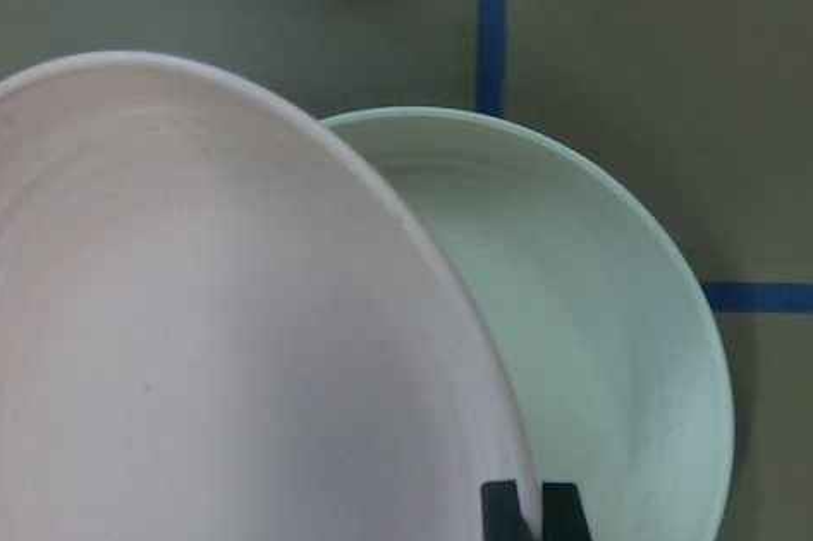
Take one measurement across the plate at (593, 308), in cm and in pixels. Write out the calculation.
Real span ≈ 14.9 cm
Edge pixels: (456, 111), (714, 537)
Apparent span = sqrt((714 - 456)^2 + (537 - 111)^2) = 498 px
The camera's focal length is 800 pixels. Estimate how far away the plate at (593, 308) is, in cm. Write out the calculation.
Depth = focal length * real span / apparent span = 800 * 14.9 / 498 = 23.9 cm
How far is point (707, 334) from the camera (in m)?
0.235
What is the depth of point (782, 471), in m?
0.256
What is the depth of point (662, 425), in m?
0.245
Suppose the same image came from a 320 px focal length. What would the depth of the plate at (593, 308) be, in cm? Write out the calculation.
Depth = focal length * real span / apparent span = 320 * 14.9 / 498 = 9.6 cm
